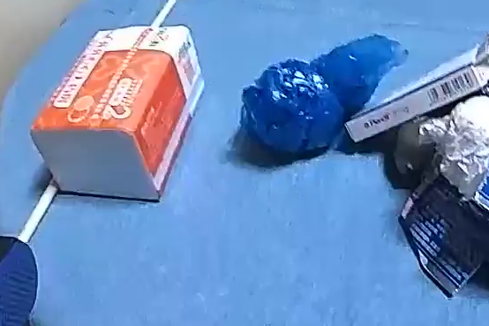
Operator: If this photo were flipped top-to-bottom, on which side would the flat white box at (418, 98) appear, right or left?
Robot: right
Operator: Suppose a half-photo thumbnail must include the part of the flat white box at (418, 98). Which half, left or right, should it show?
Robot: right
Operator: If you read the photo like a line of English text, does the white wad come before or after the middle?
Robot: after
